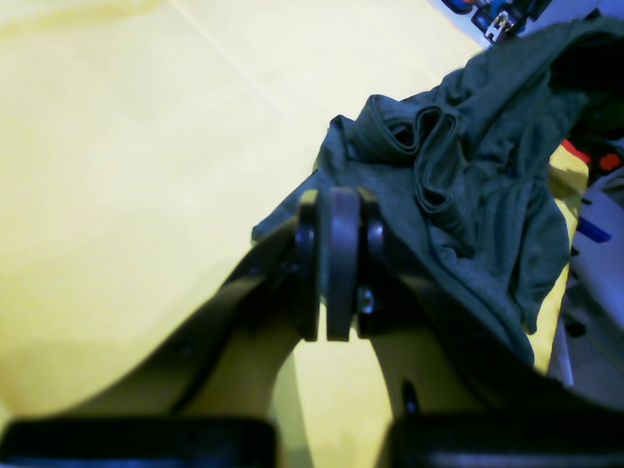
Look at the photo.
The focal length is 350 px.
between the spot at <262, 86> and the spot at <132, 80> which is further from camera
spot at <262, 86>
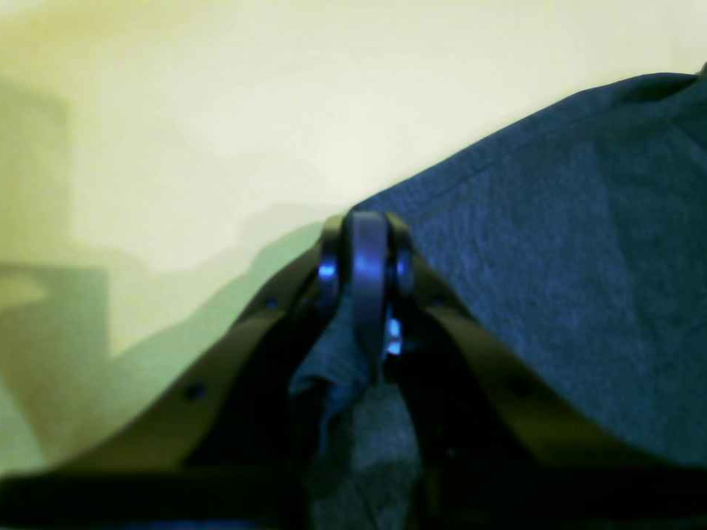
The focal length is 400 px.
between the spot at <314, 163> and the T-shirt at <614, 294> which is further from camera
T-shirt at <614, 294>
